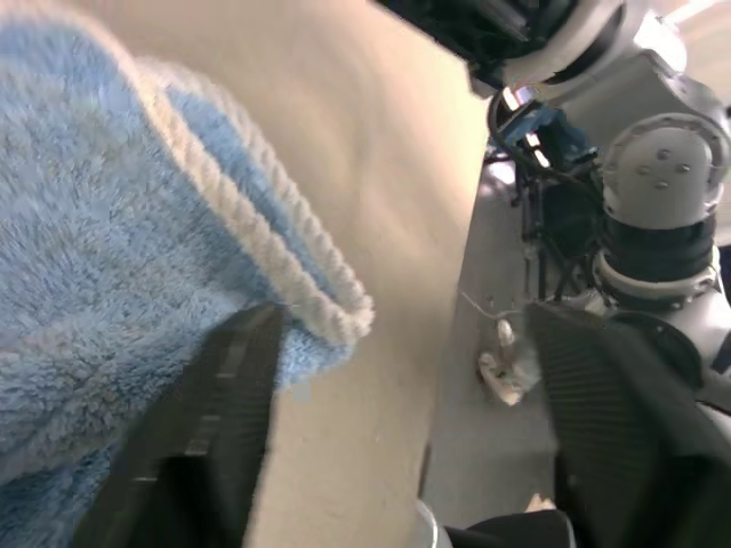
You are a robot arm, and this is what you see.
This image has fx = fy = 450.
point (677, 228) z distance from camera:
22.6 cm
camera-to-point (635, 187) distance:
21.4 cm
closest to lens, point (663, 93) or point (178, 313):
point (178, 313)
lens-to-point (390, 396) distance:
21.3 cm
point (635, 187) ↔ point (159, 184) distance:
21.0 cm
